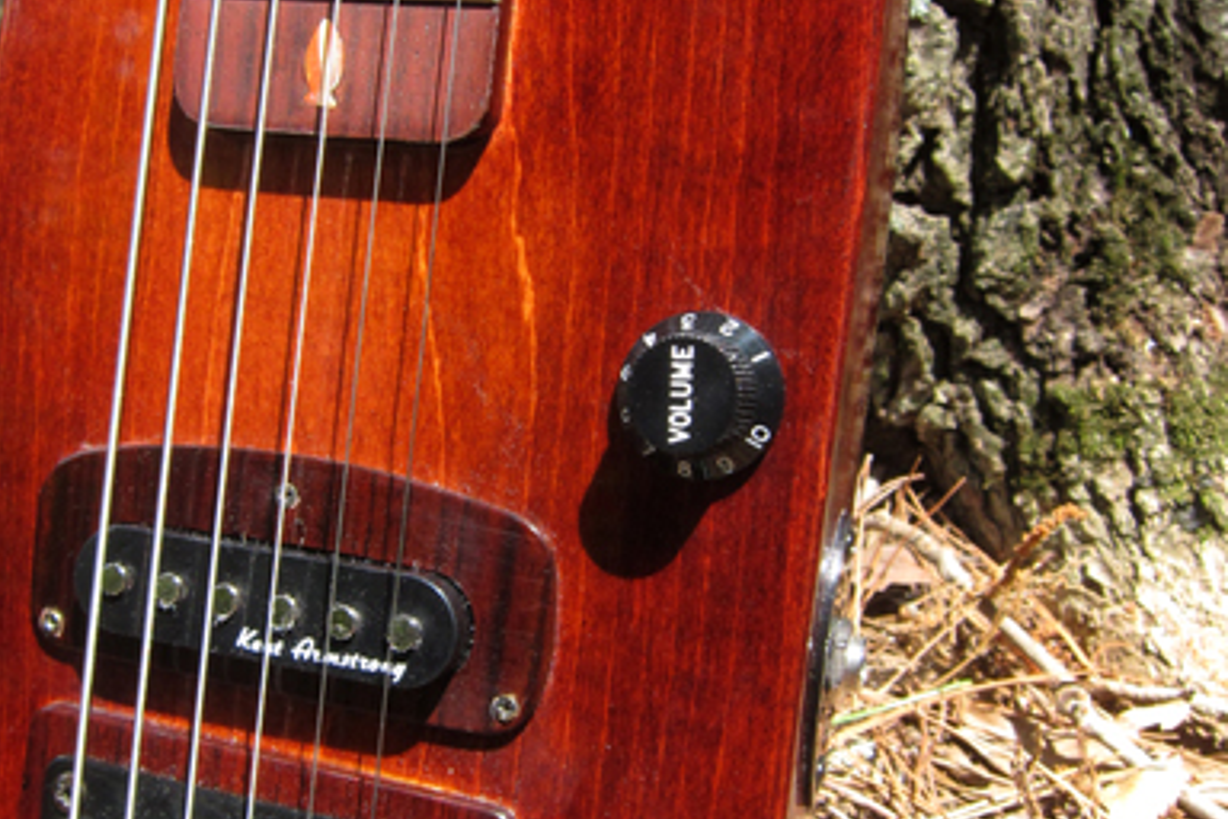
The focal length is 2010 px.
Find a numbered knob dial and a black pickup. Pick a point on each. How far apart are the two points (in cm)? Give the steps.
Numbered knob dial: pixel (701, 395), depth ~ 30.7 cm
Black pickup: pixel (276, 606), depth ~ 32.8 cm
Gap across the image ~ 7.6 cm
Depth gap = 32.8 - 30.7 = 2.1 cm
Distance = sqrt(gap across the image**2 + depth gap**2) = sqrt(7.6**2 + 2.1**2) = 7.9 cm
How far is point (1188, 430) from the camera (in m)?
0.43
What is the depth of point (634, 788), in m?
0.32
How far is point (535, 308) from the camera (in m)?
0.33
